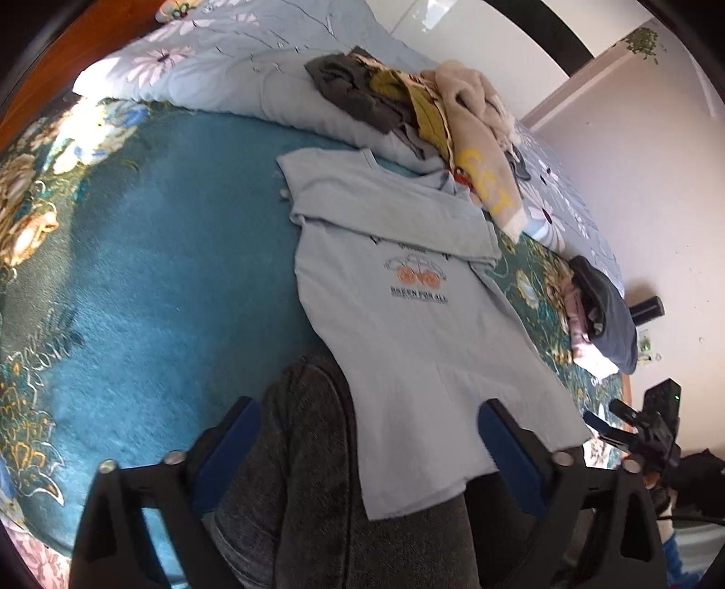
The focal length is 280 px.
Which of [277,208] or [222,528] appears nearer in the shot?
[222,528]

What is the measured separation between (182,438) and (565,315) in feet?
2.56

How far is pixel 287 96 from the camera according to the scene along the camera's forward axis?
0.34m

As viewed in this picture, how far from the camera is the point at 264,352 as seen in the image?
0.886ft

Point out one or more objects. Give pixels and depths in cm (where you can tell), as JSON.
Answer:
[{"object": "teal floral blanket", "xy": [158, 281], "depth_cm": 23.5}, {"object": "beige sweater", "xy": [490, 181], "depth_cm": 46.9}, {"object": "pale flowered quilt", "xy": [204, 59]}, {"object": "light blue T-shirt", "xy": [408, 326], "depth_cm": 33.6}, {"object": "dark garment", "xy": [607, 312]}]

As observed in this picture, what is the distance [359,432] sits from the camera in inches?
6.41

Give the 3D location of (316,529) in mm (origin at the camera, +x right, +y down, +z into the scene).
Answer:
(-30, 123, 126)

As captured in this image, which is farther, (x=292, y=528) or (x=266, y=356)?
(x=266, y=356)

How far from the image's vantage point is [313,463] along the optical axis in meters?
0.15

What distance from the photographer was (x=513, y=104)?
49.95 inches

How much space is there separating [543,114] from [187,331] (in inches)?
147.56

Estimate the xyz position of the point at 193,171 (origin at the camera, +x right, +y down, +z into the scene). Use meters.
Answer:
(-0.238, -0.200, 0.289)

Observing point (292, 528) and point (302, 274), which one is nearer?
point (292, 528)

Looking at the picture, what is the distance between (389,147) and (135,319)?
0.46 metres

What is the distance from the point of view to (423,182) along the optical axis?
1.472 ft

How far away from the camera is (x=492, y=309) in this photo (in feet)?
1.36

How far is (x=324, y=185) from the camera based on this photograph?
35.5cm

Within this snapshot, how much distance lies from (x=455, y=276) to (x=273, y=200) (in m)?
0.28
